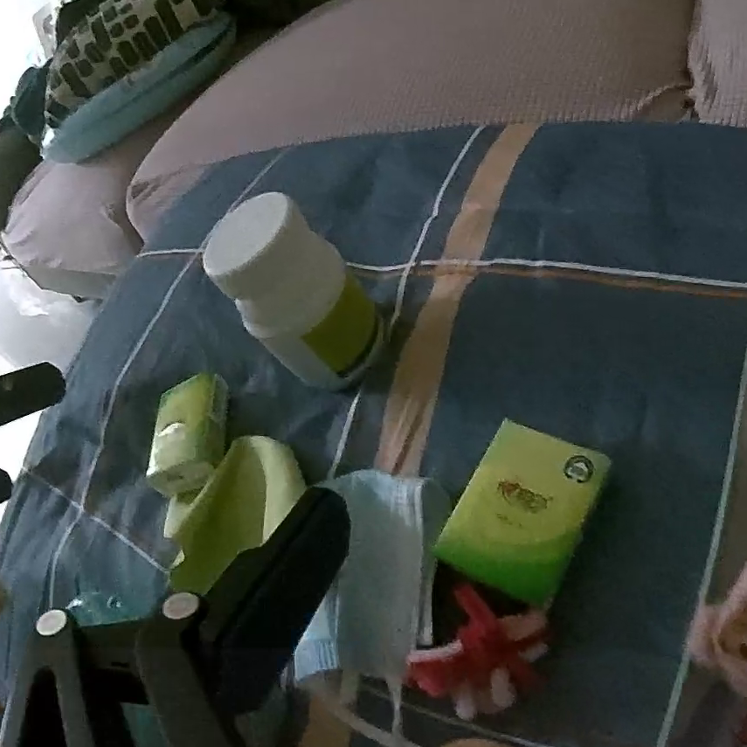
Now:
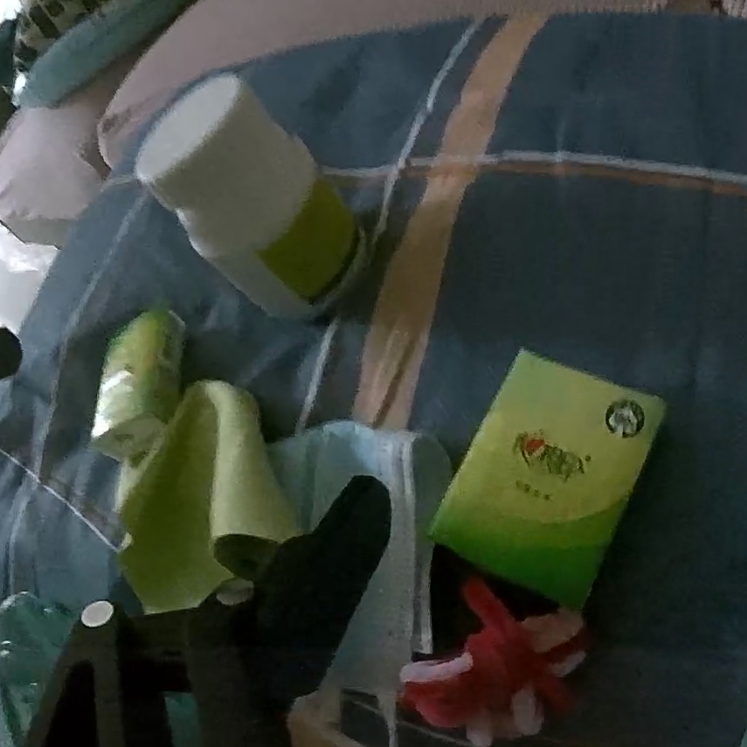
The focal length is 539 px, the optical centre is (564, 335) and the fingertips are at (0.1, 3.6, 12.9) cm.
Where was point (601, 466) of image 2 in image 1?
[560, 504]
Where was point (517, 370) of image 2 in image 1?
[501, 433]
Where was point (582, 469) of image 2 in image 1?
[546, 506]
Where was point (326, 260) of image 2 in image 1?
[353, 342]
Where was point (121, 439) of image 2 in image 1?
[172, 478]
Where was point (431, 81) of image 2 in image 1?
[437, 188]
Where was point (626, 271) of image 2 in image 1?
[589, 356]
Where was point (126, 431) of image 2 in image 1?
[178, 472]
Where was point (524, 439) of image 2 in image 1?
[504, 484]
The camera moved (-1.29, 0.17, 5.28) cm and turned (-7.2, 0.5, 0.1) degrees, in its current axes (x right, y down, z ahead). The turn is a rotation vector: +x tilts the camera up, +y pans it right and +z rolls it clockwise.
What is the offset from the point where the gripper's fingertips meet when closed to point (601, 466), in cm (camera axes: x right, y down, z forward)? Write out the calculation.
In image 1: (560, 504)
Lens distortion: small
With the camera's turn undone = (560, 504) rotated by (7.2, -0.5, -0.1) degrees = (556, 432)
Shift in x = 556 − 601 = -45 px
Pixels from centre = 556 − 564 = -8 px
Depth = (focal length × move right − pixels from centre × move ahead) ÷ shift = (539 × (-1.29) − (-8) × 5.28) ÷ (-45) = (-695.31 − (-42.24)) ÷ (-45) = -653.07 ÷ (-45) = 14.5 cm
Right of the camera = (x − centre x) × depth ÷ focal length = (601 − 564) × 14.5 ÷ 539 = 1.0 cm
Down from the camera = (y − centre y) × depth ÷ focal length = (466 − 335) × 14.5 ÷ 539 = 3.5 cm
Offset = (right, down, depth) − fingertips = (1.0, 3.5, 14.5) − (0.1, 3.6, 12.9) = (0.9, -0.1, 1.6) cm
If I closed now, would that point be between the fingertips? no
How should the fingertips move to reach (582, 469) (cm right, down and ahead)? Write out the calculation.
In image 1: (546, 506)
Lens distortion: small
With the camera's turn undone = (546, 506) rotated by (7.2, -0.5, -0.1) degrees = (542, 434)
Shift in x = 542 − 582 = -40 px
Pixels from centre = 542 − 564 = -22 px
Depth = (focal length × move right − pixels from centre × move ahead) ÷ shift = (539 × (-1.29) − (-22) × 5.28) ÷ (-40) = (-695.31 − (-116.16)) ÷ (-40) = -579.15 ÷ (-40) = 14.5 cm
Right of the camera = (x − centre x) × depth ÷ focal length = (582 − 564) × 14.5 ÷ 539 = 0.5 cm
Down from the camera = (y − centre y) × depth ÷ focal length = (469 − 335) × 14.5 ÷ 539 = 3.6 cm
Offset = (right, down, depth) − fingertips = (0.5, 3.6, 14.5) − (0.1, 3.6, 12.9) = (0.4, 0.0, 1.6) cm
If I closed now, would that point be between the fingertips? no
